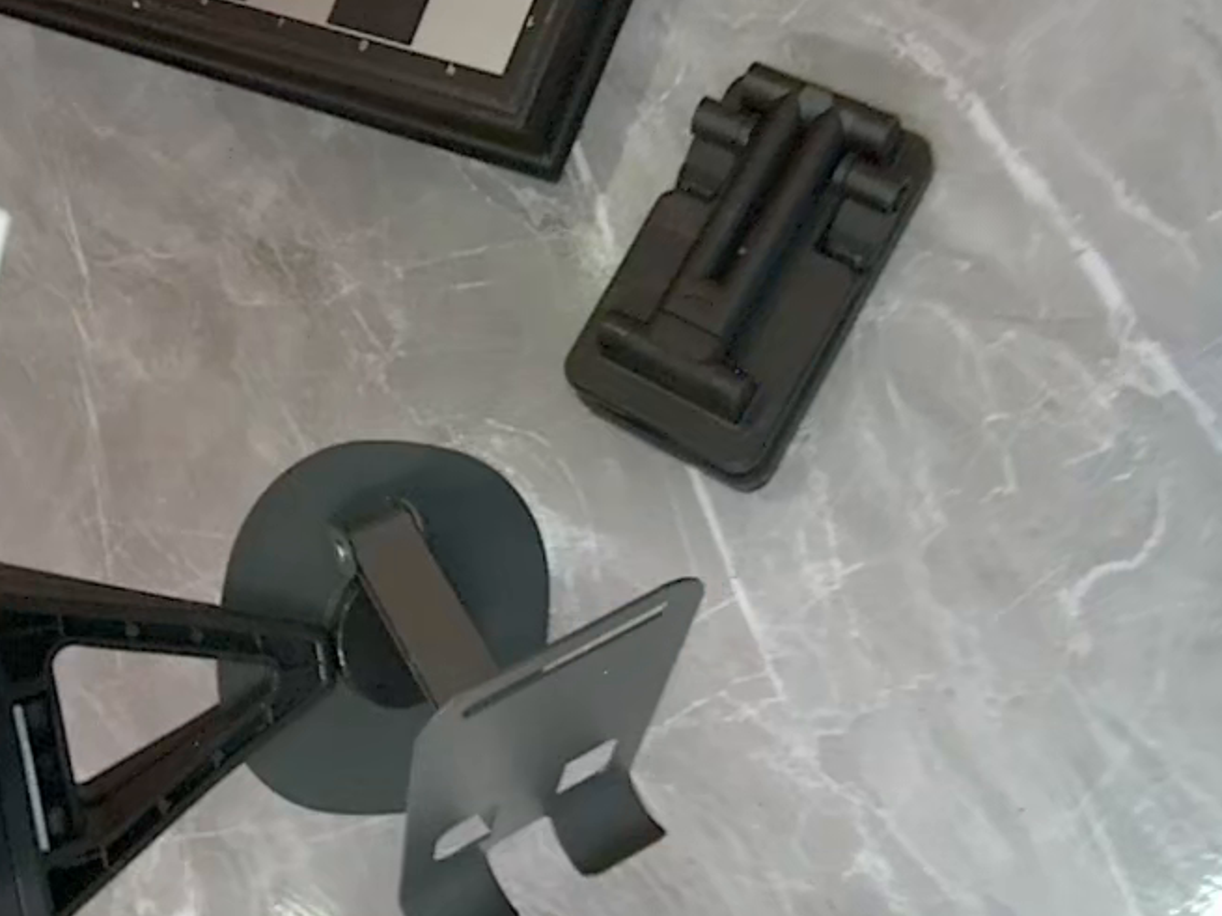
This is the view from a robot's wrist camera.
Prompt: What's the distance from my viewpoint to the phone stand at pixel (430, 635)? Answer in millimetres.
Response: Its depth is about 264 mm.

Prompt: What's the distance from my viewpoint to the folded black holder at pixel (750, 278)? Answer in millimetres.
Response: Its depth is about 369 mm.

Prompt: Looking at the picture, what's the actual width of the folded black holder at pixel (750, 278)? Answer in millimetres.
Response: I'd say 72 mm.

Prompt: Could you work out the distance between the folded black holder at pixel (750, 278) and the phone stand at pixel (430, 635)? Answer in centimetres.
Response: 16.7 cm

